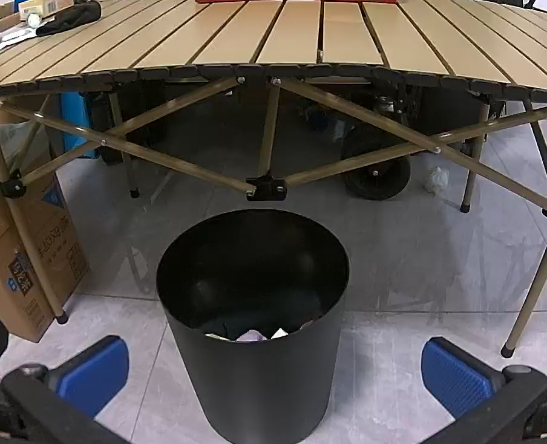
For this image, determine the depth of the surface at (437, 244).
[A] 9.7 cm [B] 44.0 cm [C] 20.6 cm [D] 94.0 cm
D
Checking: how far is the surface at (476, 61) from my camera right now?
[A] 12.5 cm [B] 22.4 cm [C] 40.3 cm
C
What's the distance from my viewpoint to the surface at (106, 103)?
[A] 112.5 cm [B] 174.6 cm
A
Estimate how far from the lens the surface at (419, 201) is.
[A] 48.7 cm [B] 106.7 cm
B
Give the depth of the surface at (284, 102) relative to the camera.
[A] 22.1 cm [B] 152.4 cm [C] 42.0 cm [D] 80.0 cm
B
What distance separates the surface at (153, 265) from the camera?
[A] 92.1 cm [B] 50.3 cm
A
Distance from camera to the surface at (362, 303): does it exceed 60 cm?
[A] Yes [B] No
A
